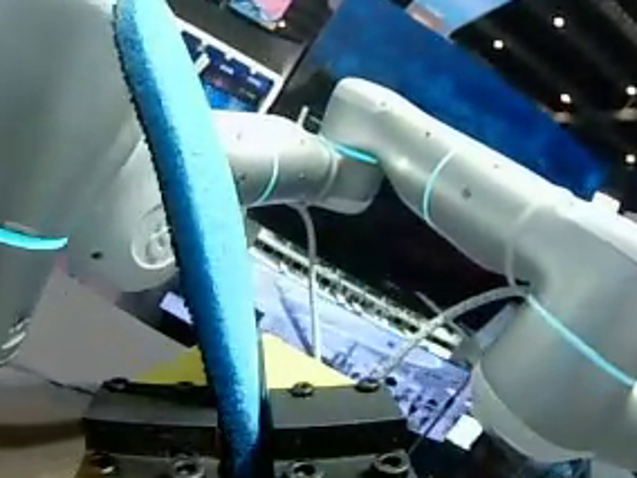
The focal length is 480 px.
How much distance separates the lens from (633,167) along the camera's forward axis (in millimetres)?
6525

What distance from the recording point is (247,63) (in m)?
6.11

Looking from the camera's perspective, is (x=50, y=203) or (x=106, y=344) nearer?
(x=50, y=203)

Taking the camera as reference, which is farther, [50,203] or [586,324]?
[586,324]

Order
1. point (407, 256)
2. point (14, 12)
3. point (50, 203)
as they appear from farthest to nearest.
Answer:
1. point (407, 256)
2. point (50, 203)
3. point (14, 12)

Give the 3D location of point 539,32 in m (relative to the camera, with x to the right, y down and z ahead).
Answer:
(3.078, -2.639, 5.504)

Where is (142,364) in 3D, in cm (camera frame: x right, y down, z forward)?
(-31.4, 23.9, 81.1)

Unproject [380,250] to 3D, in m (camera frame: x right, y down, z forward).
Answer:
(0.330, 0.064, 2.542)

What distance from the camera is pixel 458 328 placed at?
8.643ft

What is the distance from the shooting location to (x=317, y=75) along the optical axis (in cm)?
218.4

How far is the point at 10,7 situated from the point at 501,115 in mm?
2475

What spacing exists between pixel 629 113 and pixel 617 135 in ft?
2.18

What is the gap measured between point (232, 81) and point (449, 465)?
5.33 m

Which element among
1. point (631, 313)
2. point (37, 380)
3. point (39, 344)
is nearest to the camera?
point (631, 313)

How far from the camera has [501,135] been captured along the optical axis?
2.33 metres

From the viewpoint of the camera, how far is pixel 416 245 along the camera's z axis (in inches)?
99.90

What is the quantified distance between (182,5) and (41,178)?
686.3cm

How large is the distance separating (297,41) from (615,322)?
670.1 centimetres

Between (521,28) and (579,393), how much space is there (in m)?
6.63

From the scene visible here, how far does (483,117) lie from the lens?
2.29 meters

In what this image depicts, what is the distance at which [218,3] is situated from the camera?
602.2 centimetres

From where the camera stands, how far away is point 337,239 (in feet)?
8.22

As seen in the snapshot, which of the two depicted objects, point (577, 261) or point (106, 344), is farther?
point (106, 344)
